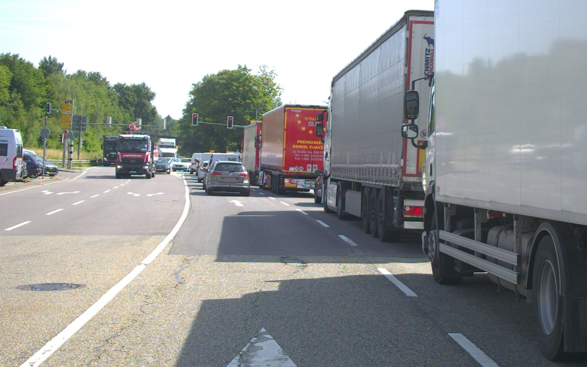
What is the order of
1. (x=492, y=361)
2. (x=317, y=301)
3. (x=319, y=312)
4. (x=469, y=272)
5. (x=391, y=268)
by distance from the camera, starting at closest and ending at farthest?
(x=492, y=361) < (x=319, y=312) < (x=317, y=301) < (x=469, y=272) < (x=391, y=268)

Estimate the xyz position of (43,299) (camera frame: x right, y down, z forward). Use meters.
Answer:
(-2.73, 1.25, 12.16)

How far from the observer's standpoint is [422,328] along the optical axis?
10.5 metres

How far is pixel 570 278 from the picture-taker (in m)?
8.24

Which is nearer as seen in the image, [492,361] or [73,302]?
[492,361]

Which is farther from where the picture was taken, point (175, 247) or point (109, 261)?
point (175, 247)

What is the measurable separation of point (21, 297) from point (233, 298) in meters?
2.33

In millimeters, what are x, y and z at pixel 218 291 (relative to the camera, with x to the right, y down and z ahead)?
(-884, 1262, 13100)

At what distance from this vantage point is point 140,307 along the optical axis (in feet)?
38.3

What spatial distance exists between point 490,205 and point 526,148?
1554 millimetres

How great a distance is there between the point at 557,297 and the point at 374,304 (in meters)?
3.46

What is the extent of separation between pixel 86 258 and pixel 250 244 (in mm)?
4072

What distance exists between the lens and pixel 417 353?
9.02 meters

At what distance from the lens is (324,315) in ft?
36.9

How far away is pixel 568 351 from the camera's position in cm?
844

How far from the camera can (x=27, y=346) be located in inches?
360

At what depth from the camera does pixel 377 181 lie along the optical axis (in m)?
23.1

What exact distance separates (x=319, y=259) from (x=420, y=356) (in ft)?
28.8

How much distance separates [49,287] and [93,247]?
5913 millimetres

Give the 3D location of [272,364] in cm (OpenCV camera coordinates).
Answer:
(-16, 137, 849)

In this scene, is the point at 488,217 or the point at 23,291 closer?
the point at 488,217

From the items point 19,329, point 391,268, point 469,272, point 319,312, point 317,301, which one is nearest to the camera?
point 19,329

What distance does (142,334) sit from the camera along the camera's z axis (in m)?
9.82
